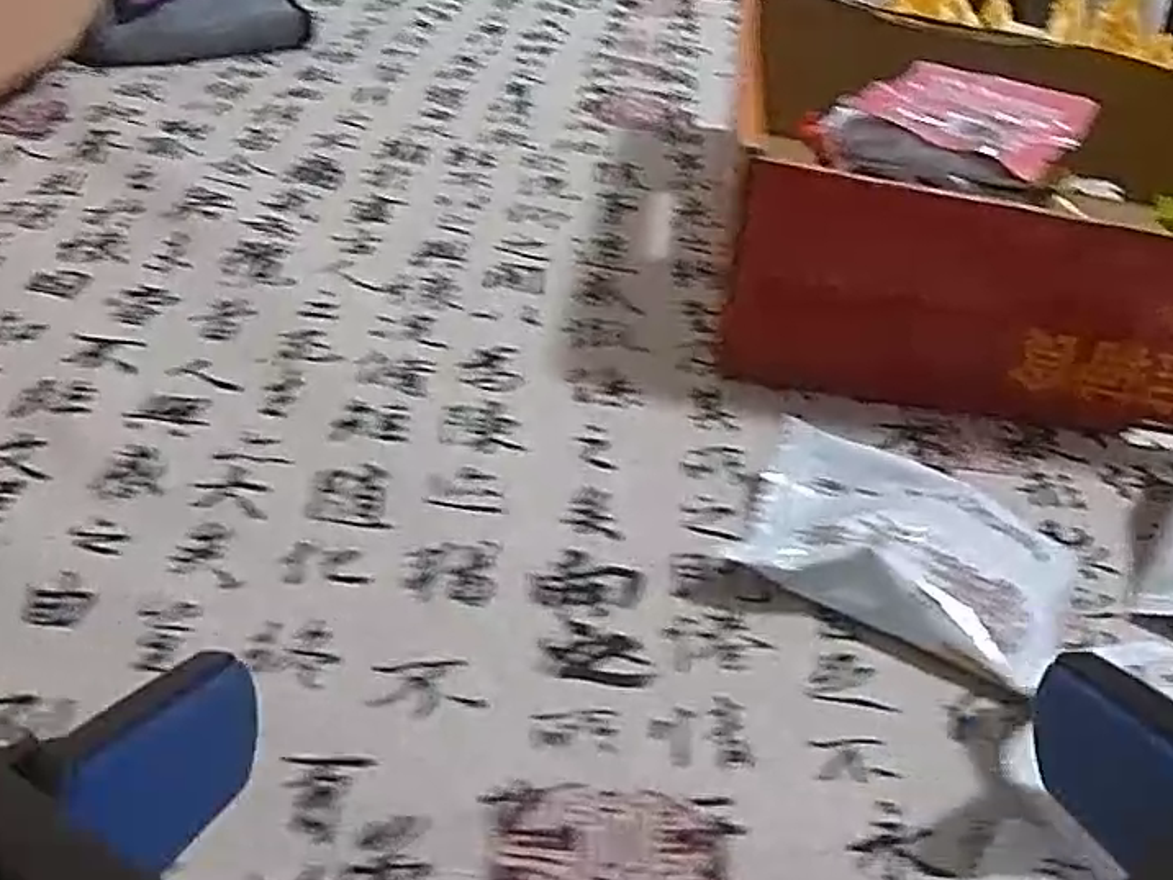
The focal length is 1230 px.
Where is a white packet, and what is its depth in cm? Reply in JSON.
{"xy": [890, 544], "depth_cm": 27.9}
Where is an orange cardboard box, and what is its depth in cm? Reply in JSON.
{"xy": [864, 285], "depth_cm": 34.0}
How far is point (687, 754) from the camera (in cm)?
23.5
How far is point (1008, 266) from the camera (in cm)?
33.2
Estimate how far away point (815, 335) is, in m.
0.35
